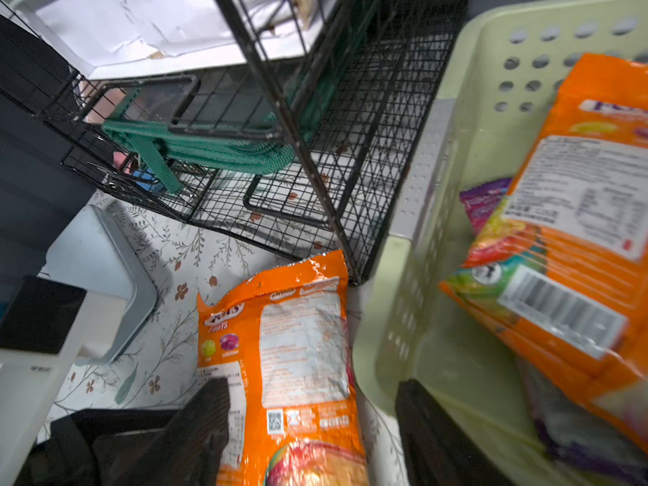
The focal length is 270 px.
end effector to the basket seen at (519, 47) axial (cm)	13.1
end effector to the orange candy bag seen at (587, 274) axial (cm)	2.7
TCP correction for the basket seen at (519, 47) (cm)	12.0 right, 11.0 up
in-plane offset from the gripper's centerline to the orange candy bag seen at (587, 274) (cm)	10.5 right, 2.9 up
